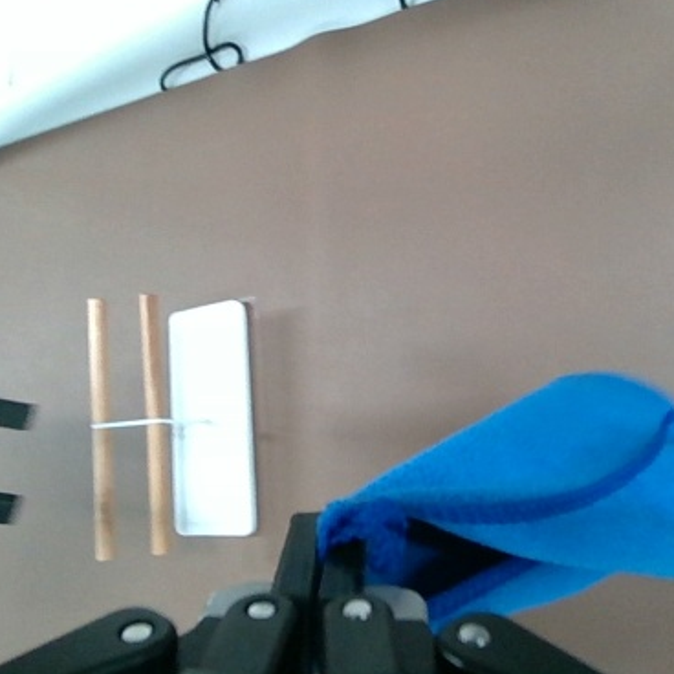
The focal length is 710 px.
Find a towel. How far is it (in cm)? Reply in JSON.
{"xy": [587, 480], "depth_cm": 16.4}
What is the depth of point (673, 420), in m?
0.20
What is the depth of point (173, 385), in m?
0.79
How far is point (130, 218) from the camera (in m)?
0.88
